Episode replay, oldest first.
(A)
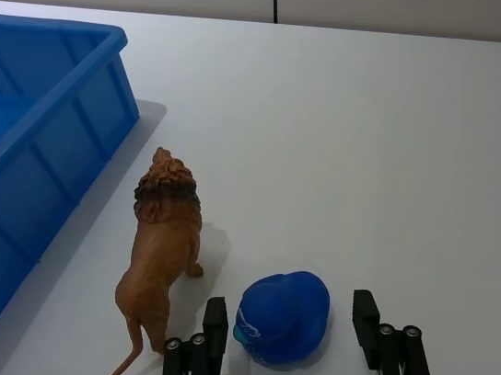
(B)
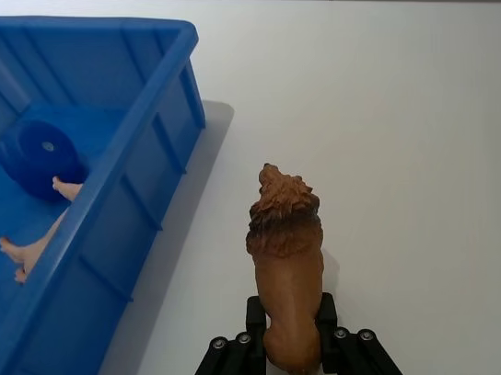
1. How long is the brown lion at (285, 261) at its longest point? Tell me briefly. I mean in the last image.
The real-world length of the brown lion at (285, 261) comes to approximately 0.086 m.
